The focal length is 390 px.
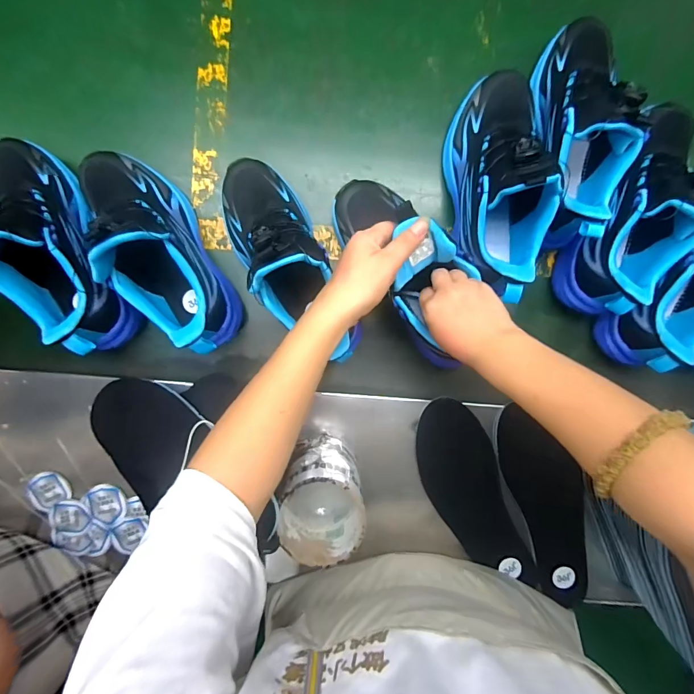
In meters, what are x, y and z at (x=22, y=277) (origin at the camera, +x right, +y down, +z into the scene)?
(-0.329, -0.070, 0.398)

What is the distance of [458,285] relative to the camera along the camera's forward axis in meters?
0.35

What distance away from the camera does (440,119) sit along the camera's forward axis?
1.516ft

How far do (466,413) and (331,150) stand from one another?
0.35 meters

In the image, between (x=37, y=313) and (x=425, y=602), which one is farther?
(x=37, y=313)

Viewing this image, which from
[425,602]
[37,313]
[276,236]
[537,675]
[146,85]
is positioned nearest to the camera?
[537,675]

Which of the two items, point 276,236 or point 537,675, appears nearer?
point 537,675

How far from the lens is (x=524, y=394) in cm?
30.0

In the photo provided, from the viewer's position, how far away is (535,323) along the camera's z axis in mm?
497

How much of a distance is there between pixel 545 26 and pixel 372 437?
531 mm

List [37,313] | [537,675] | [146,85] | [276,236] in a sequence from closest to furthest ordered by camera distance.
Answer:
[537,675] < [276,236] < [37,313] < [146,85]

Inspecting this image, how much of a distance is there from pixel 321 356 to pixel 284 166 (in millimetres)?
261

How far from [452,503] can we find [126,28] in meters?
0.68

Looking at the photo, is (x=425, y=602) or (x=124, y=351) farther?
(x=124, y=351)

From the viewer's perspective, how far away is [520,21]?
0.46 m

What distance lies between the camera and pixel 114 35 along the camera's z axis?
453 millimetres

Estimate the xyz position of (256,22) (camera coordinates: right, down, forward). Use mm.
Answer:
(-104, -373, 452)

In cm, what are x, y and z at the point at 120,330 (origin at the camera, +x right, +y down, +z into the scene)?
(-24.9, -1.8, 43.4)

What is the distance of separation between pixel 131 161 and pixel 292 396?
324mm

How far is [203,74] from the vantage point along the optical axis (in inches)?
17.80

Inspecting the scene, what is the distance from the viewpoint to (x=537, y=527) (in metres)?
0.48

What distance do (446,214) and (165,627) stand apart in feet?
1.51

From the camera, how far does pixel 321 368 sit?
327 mm
